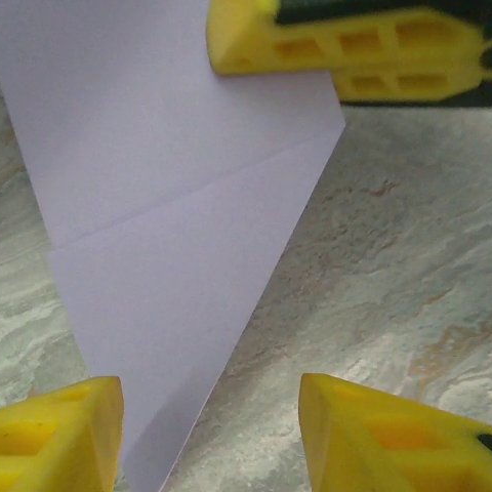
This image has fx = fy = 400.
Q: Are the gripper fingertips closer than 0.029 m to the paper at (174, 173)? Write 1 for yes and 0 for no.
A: 0
